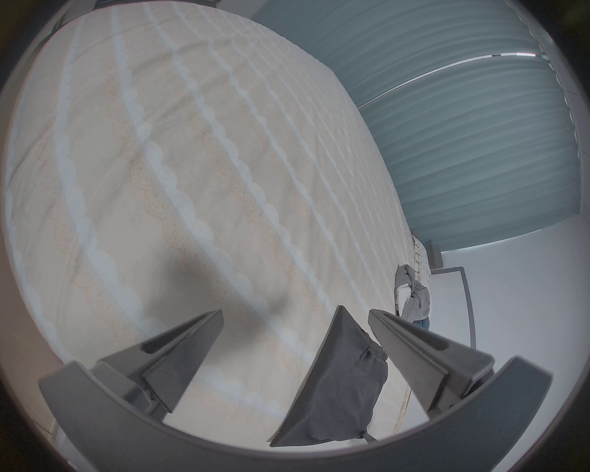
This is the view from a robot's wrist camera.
Which has the larger distance to the camera, the surface at (392, 132) or the surface at (304, 241)?
=> the surface at (392, 132)
Guess how far the surface at (257, 381) is from the lens. Use centimeters. Roughly is fine.
=> roughly 12 centimeters
How far would I have to move to get from the surface at (304, 241) to the surface at (358, 146) in a straight line, in centimeters? Roughly is fine.
=> roughly 54 centimeters
What's the distance to the surface at (373, 125) from the camera position, in centimeters? Roughly is fine.
=> roughly 113 centimeters
How far does the surface at (167, 193) sit from the surface at (257, 381), in centimeters? Roughly is fine.
=> roughly 19 centimeters
What is the depth value of the surface at (167, 193), in centimeters? Roughly is fine.
=> roughly 11 centimeters
Please compute the straight-line distance between the surface at (373, 125) and the surface at (193, 168). Use centimeters. Roughly is fine.
=> roughly 156 centimeters
What's the camera depth reading for the surface at (193, 168), in centimeters? Roughly is fine.
=> roughly 12 centimeters
